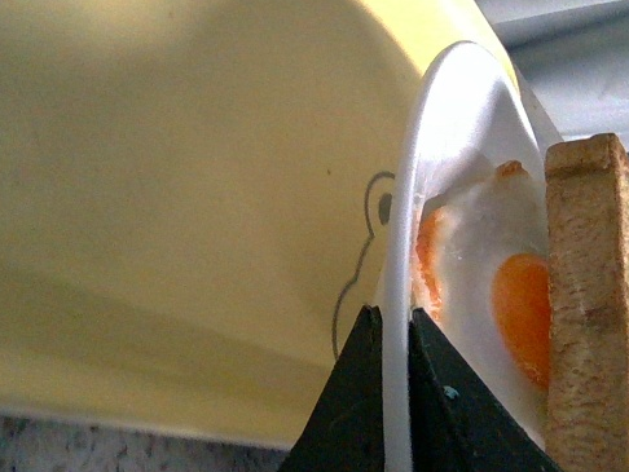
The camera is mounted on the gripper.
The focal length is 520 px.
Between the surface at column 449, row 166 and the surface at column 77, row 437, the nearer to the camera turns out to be the surface at column 77, row 437.
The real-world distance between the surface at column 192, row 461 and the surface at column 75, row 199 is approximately 6.5 centimetres.
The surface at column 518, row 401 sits 12.4 centimetres from the camera.
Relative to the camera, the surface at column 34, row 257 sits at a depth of 10.0 centimetres.
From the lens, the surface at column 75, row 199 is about 10.8 centimetres away.
